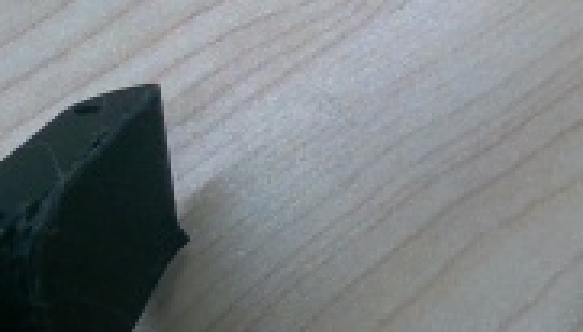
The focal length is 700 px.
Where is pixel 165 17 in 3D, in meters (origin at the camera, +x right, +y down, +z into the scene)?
(-0.021, -0.026, 0.127)

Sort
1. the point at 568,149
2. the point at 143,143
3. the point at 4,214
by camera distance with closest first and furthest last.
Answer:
the point at 4,214, the point at 143,143, the point at 568,149

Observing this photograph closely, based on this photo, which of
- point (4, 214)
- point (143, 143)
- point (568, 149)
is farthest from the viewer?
point (568, 149)

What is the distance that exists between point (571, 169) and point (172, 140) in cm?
6.5

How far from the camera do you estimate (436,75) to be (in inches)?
4.57

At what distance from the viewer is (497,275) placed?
10.2 centimetres

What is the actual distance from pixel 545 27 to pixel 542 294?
0.155 feet

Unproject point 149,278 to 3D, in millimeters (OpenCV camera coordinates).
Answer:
(-17, 14, 91)

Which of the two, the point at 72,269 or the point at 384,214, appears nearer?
the point at 72,269

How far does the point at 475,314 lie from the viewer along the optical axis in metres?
0.101

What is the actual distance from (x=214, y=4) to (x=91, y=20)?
0.021 m

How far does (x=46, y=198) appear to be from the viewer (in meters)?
0.069

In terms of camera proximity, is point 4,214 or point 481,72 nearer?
point 4,214

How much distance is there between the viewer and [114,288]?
0.081m

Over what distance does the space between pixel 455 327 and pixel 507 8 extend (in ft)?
0.186

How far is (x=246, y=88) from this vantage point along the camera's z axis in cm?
11.9

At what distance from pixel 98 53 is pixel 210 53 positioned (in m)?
0.019

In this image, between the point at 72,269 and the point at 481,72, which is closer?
the point at 72,269

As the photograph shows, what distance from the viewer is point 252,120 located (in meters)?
0.117

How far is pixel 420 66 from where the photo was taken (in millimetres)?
117

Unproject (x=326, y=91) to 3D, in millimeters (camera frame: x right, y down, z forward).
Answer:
(6, -12, 117)

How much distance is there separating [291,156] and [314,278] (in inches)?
0.80

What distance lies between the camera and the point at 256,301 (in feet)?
0.348
